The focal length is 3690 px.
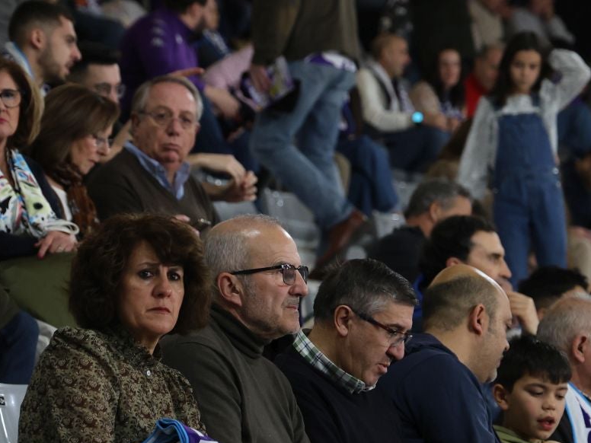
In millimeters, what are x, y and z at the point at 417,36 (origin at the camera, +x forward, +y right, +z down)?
(19803, 655, -989)

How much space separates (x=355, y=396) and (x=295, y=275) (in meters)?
0.34

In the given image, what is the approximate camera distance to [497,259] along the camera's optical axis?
10198 mm

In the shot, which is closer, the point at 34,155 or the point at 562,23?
the point at 34,155

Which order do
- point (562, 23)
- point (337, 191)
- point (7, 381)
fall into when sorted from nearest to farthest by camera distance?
point (7, 381)
point (337, 191)
point (562, 23)

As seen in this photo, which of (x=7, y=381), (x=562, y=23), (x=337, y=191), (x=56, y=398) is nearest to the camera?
(x=56, y=398)

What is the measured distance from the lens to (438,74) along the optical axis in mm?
19128

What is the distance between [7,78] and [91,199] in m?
0.69

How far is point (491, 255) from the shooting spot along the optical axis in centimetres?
1016

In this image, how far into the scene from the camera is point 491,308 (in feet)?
26.8

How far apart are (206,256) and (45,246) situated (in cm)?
136

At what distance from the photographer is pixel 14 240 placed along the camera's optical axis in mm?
8341

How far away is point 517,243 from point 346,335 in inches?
259

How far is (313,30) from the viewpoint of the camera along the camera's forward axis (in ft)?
45.3

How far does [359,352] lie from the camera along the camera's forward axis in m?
7.26

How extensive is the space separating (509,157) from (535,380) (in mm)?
5341

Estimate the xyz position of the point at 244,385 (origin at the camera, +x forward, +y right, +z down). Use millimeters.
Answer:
(6675, -92, 297)

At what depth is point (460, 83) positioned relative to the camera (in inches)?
787

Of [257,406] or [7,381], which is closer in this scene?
[257,406]

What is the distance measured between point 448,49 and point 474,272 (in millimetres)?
10902

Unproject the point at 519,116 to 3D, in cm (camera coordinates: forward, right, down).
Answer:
(1392, 84, -40)

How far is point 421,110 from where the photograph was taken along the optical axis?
59.5 ft

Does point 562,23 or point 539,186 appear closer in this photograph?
point 539,186
